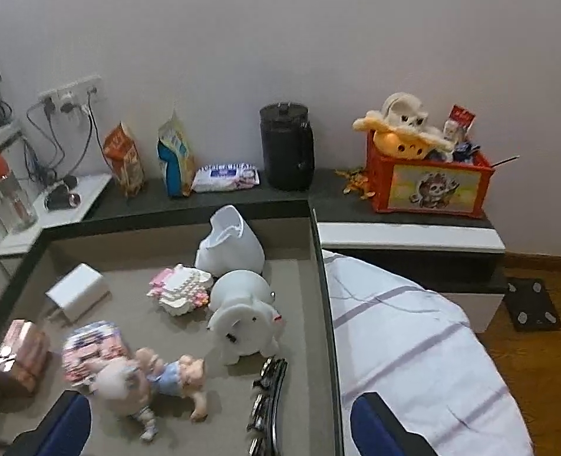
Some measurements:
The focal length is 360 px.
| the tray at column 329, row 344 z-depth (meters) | 0.215 |
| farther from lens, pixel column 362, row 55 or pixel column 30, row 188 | pixel column 30, row 188 |
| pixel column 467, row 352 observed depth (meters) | 0.254 |
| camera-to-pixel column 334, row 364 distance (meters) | 0.196 |
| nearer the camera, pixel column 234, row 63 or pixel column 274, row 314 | pixel column 274, row 314 |
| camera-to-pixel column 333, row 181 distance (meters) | 1.081 |
